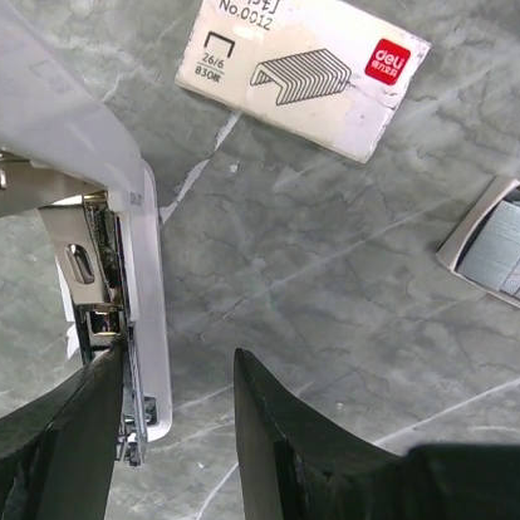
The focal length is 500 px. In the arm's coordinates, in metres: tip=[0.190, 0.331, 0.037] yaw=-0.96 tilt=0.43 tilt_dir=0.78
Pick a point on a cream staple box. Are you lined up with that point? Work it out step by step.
Cream staple box: pixel (317, 68)
Going straight down, the gripper lands at: (184, 321)
Gap right in the image ~ 0.035 m
Gap up in the image ~ 0.079 m
Image right, in the arm's axes = (cos(yaw), sin(yaw)) = (cos(-0.96), sin(-0.96)) = (0.574, -0.819)
Image up, in the arm's axes = (-sin(yaw), cos(yaw)) = (0.819, 0.574)
Move = gap right * image right + gap up * image up = 0.035 * (0.574, -0.819) + 0.079 * (0.819, 0.574) = (0.085, 0.017) m
Target = tip + move = (0.190, 0.331) + (0.085, 0.017) = (0.275, 0.348) m
Distance to move = sqrt(0.085**2 + 0.017**2) = 0.087 m
Lined up (within 0.02 m)? 0.087 >= 0.02, so no
